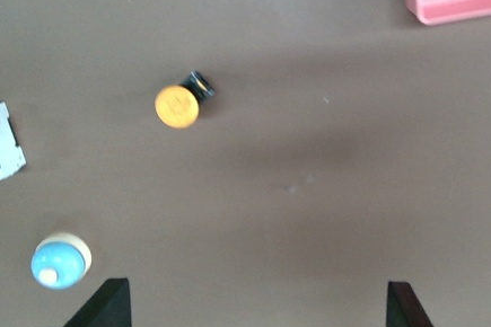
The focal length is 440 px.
is the yellow button on the gripper's right side
Reply YES or NO.
=> NO
Distance the end effector must still advance to draw even with the yellow button? (Unit: cm)
=> Approx. 25 cm
